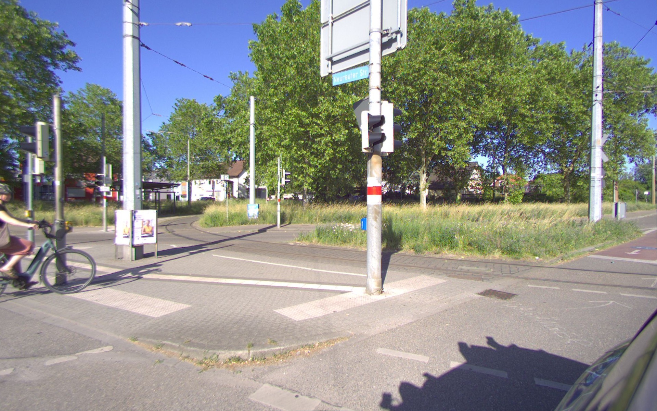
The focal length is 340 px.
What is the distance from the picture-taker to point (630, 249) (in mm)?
10470

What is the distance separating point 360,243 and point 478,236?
3513 millimetres

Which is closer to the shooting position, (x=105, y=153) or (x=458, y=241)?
(x=458, y=241)

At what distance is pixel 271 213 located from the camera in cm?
1998

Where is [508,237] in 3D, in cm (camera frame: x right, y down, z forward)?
(530, 99, 977)

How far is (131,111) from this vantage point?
879 centimetres

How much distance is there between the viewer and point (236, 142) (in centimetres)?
2911

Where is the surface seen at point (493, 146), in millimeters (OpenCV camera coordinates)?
(18616, -5769, 37222)

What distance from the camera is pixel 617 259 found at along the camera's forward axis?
868 centimetres

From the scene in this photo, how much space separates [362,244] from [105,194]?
5891cm

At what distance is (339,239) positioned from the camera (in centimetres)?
1175

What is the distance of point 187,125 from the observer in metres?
51.0

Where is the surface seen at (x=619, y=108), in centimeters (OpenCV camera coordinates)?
(2814, -857, 3241)

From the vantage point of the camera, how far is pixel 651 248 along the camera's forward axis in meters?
10.6

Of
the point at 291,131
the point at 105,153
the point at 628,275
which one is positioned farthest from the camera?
the point at 105,153

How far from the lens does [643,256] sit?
9134 millimetres

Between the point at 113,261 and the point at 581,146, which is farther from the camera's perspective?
the point at 581,146

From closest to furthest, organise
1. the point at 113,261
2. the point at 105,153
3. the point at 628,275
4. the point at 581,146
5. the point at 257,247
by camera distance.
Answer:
the point at 628,275 < the point at 113,261 < the point at 257,247 < the point at 581,146 < the point at 105,153

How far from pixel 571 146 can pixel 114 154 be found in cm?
5378

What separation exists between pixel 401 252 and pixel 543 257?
3553mm

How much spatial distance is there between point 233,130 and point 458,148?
19.8 meters

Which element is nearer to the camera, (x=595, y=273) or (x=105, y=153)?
(x=595, y=273)

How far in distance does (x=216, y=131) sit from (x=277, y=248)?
23142 millimetres
